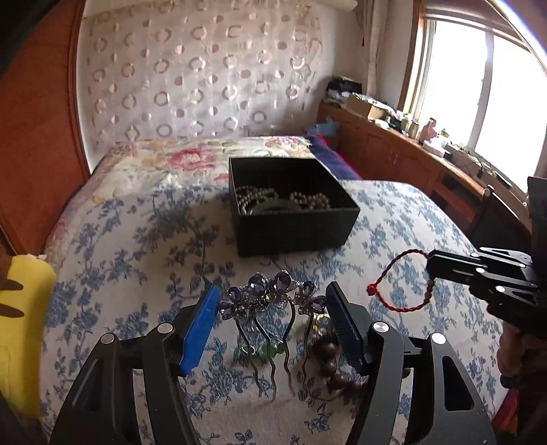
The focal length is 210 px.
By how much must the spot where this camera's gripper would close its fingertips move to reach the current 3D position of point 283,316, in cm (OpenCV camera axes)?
(0.9, 3.7, 4.2)

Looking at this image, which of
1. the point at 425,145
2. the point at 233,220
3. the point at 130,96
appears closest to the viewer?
the point at 233,220

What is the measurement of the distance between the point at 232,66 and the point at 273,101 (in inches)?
21.50

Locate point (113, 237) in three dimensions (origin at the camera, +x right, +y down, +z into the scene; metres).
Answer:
(-0.200, 0.006, 0.209)

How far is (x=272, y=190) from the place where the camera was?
0.980 ft

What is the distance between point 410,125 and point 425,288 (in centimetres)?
174.6

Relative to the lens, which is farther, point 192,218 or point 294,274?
point 192,218

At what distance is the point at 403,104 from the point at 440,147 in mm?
684

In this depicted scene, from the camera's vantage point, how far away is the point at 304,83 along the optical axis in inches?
67.24

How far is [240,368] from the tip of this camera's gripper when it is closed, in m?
0.072

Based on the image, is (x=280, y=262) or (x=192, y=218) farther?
(x=192, y=218)

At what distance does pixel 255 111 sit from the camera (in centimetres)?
180.8

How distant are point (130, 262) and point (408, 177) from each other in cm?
153.6

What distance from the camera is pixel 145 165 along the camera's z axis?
0.921 meters

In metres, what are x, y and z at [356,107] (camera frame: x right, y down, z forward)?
(0.735, -1.107, 1.523)

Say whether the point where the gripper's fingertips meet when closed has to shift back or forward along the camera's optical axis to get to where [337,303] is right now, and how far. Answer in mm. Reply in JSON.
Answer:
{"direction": "back", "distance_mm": 35}

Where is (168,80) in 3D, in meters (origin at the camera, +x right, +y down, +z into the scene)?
(-0.921, -1.337, 1.315)

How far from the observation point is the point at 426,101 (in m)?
1.278

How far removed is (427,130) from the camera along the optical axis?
109.9cm

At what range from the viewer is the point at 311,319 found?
168 mm

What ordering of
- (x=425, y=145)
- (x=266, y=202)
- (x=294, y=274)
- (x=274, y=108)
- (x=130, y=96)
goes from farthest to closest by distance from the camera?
1. (x=274, y=108)
2. (x=130, y=96)
3. (x=425, y=145)
4. (x=266, y=202)
5. (x=294, y=274)

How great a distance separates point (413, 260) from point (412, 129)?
1655mm

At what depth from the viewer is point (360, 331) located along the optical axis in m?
0.073

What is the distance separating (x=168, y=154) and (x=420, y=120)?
2.064m

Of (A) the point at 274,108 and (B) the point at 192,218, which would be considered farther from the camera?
(A) the point at 274,108

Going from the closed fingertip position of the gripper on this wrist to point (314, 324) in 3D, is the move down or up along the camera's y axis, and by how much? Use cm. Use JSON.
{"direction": "down", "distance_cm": 4.4}

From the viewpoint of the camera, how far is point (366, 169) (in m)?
1.563
